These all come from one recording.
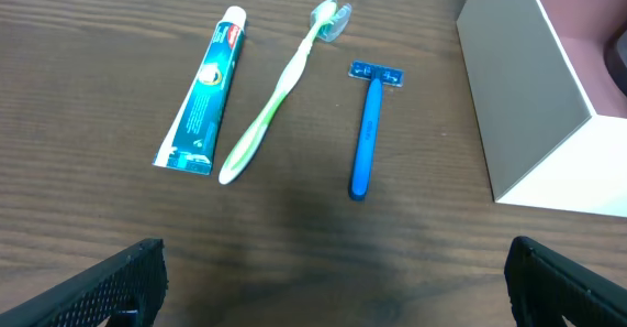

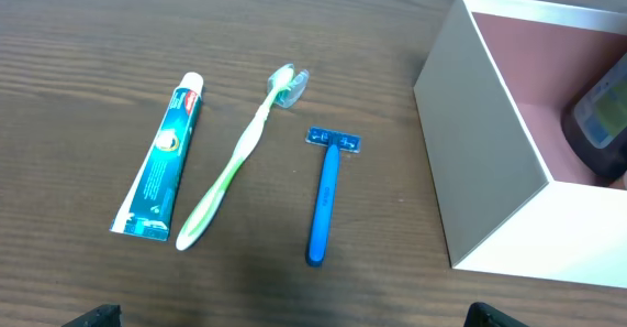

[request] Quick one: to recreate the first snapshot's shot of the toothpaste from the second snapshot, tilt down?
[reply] yes
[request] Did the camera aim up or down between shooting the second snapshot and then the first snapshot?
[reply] down
